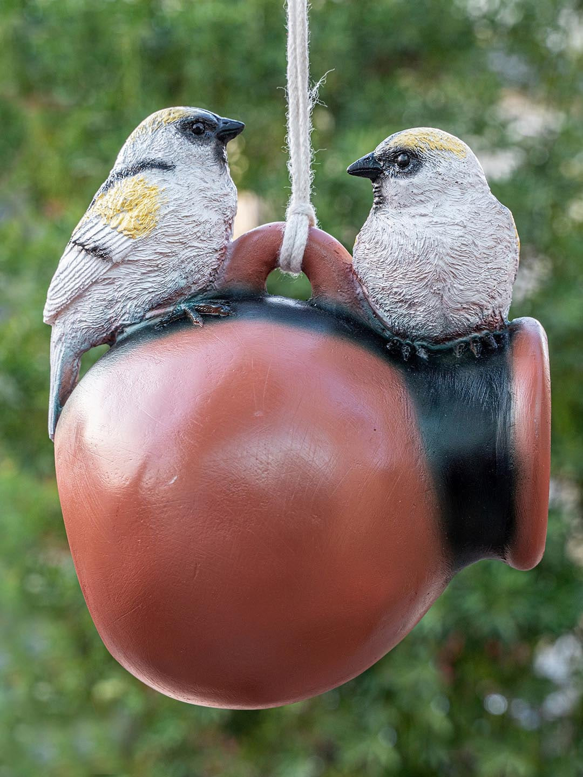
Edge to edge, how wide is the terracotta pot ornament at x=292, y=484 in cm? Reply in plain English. I'd put it at 16.7 cm.
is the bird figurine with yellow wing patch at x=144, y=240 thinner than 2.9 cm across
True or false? False
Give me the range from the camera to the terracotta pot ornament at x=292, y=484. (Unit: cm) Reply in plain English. Somewhere near 40.7 cm.
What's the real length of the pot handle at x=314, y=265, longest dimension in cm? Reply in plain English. About 4.7 cm, I think.
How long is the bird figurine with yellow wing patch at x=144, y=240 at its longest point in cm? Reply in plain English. That's around 13.0 cm.
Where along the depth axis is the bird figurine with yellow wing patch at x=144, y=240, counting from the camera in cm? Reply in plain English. That's 44.7 cm.
